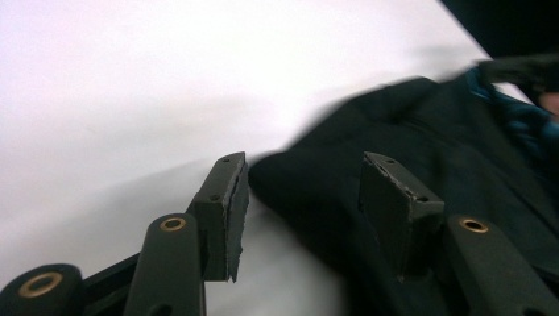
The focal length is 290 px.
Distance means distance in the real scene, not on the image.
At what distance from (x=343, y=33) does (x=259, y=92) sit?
0.14 metres

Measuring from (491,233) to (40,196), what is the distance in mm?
147

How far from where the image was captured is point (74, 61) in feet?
0.46

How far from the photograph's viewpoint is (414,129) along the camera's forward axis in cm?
22.7

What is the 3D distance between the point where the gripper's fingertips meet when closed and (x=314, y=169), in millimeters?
50

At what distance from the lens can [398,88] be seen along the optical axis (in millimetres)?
246

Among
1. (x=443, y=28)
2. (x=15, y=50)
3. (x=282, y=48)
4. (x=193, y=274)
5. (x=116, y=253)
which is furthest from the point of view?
(x=443, y=28)

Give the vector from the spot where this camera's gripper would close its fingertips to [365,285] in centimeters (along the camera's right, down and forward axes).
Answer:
(3.2, 5.4, 2.4)

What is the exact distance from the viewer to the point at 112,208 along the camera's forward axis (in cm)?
11.8

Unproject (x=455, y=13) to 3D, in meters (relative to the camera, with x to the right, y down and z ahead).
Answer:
(0.291, -0.239, 0.470)

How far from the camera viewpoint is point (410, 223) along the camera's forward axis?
0.07m

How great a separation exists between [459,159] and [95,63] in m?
0.26

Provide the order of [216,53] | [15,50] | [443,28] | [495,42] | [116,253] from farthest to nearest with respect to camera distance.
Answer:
1. [495,42]
2. [443,28]
3. [216,53]
4. [15,50]
5. [116,253]

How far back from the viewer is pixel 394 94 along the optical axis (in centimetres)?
24.0

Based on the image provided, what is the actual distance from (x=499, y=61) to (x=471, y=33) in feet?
0.77

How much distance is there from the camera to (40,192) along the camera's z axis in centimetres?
11.0

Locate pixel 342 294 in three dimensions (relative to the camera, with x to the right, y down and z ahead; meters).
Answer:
(0.031, 0.069, 0.143)

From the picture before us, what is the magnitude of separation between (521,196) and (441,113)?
9.8 cm

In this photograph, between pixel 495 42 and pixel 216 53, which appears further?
pixel 495 42

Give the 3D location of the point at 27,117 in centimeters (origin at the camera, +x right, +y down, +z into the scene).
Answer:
(-10.7, -1.7, 12.0)

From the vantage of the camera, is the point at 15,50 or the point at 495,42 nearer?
the point at 15,50

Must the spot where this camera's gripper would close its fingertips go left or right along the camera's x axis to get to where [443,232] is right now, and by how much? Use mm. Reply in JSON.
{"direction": "right", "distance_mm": 30}

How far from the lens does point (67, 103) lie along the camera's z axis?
0.428 feet

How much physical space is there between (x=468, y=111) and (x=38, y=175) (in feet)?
1.07

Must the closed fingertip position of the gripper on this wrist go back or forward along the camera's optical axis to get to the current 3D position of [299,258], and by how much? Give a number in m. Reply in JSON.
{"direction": "forward", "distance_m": 0.030}

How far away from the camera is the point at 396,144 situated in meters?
0.21
